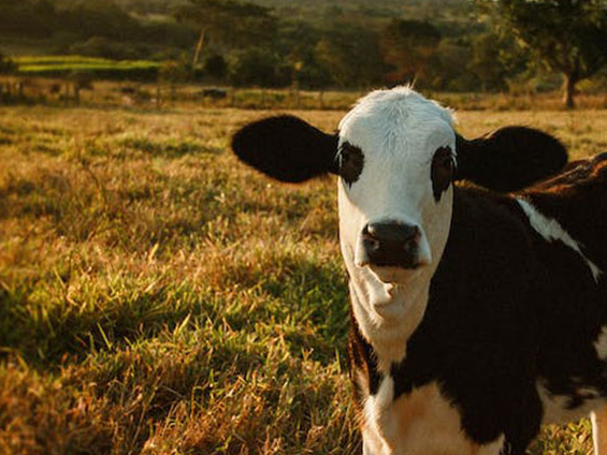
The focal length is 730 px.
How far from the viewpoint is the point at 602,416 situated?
3495 millimetres

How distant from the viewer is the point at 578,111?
1126 inches

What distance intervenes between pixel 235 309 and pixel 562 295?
220 centimetres

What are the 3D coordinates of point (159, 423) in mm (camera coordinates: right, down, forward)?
(-639, 884, 3312)

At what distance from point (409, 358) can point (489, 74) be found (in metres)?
41.7

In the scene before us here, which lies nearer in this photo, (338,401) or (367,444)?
(367,444)

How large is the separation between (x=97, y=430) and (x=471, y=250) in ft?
5.40

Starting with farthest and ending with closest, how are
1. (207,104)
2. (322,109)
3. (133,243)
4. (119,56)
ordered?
(207,104)
(119,56)
(322,109)
(133,243)

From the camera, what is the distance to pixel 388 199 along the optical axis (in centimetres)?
228

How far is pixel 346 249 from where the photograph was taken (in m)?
2.65

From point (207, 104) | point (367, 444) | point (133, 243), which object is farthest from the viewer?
point (207, 104)

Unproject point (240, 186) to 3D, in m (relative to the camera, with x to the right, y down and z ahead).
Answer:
(-0.71, -0.47, 8.54)

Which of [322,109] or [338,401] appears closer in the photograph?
[338,401]

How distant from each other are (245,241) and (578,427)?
3083 millimetres

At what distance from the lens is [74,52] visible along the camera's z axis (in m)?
18.4

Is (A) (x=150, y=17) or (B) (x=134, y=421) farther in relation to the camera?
(A) (x=150, y=17)

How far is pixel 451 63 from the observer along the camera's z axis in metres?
19.1

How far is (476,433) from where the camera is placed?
2.51 metres

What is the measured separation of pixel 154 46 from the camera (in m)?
34.8

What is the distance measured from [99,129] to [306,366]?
1086cm

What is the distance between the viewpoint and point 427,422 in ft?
8.22

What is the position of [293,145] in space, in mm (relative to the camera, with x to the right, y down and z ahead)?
(-30, -311, 2808)

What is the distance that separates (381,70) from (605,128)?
13192 mm
